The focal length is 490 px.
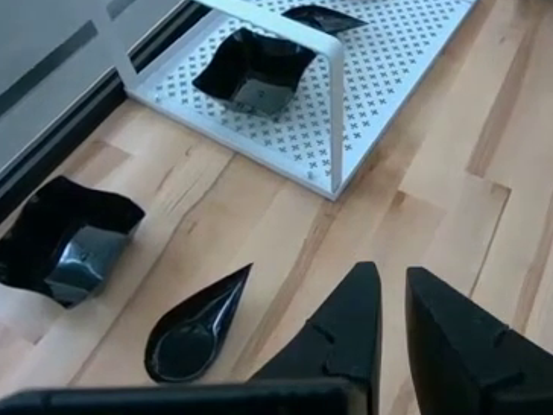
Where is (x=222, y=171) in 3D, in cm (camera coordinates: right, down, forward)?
(-4.4, -3.2, 43.5)

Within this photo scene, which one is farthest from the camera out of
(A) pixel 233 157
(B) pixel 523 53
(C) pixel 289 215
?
(B) pixel 523 53

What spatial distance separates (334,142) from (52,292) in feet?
0.73

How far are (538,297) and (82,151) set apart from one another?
0.40 meters

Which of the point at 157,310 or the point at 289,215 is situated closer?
the point at 157,310

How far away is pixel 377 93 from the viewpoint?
1.506 ft

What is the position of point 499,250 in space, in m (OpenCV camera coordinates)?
(0.175, 0.034, 0.366)

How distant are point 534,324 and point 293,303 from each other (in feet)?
0.58

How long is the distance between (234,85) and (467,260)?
0.26m

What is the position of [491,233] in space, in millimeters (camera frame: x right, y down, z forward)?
(172, 21, 374)

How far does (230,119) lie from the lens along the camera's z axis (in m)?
0.46

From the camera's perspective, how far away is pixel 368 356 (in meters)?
0.07

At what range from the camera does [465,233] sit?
377mm

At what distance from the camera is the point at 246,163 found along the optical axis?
0.44 metres

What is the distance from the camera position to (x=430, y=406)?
0.272 ft

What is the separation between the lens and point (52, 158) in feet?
1.48

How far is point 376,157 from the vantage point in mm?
425

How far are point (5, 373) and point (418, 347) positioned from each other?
35.8 cm

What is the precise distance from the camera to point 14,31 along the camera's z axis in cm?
196.8

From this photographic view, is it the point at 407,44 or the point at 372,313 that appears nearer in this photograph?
the point at 372,313

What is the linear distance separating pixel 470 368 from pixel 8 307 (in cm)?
39.9

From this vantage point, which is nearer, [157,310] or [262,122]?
[157,310]

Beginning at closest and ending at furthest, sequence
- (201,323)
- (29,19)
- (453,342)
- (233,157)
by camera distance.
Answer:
(453,342) → (201,323) → (233,157) → (29,19)
